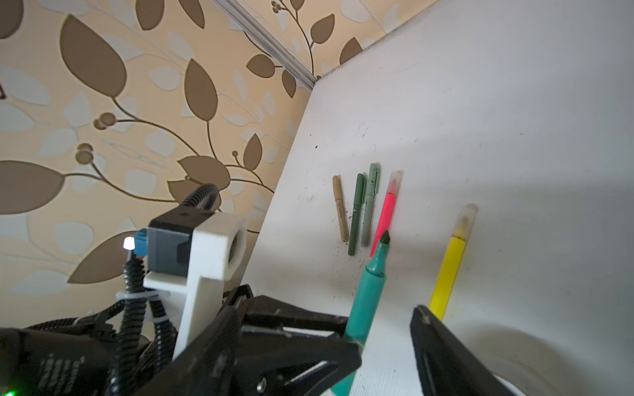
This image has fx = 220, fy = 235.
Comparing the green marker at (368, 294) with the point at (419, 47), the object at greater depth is the point at (419, 47).
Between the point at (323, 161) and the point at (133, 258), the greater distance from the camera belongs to the point at (323, 161).
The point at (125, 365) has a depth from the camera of 0.131 meters.
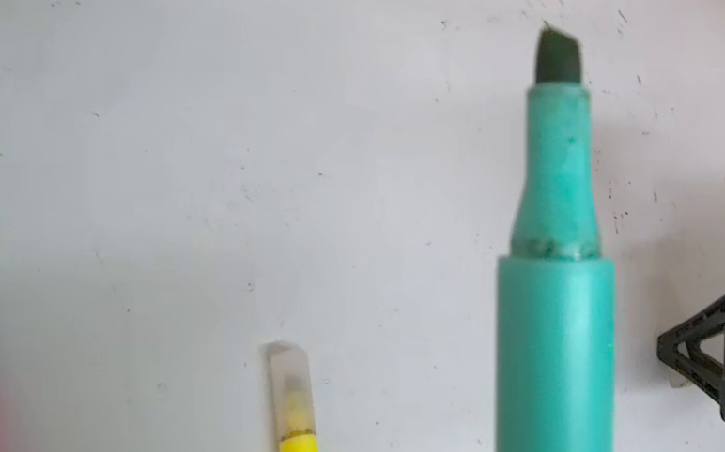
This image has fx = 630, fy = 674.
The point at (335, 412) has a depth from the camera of 0.300 meters.
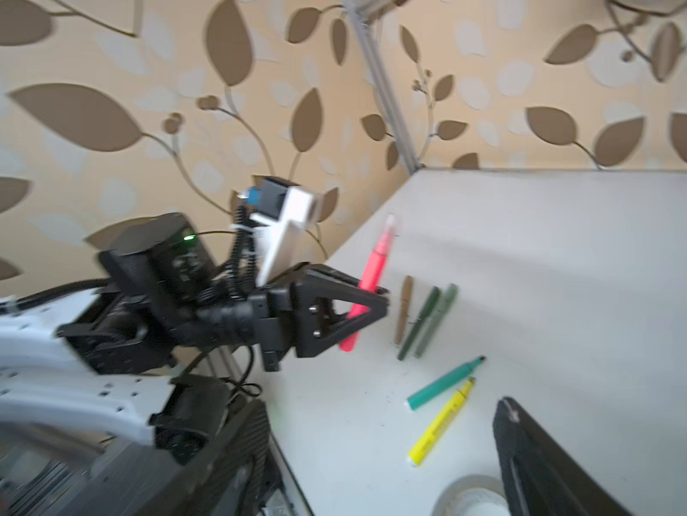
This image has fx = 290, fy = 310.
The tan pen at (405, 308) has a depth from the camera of 0.505 meters.
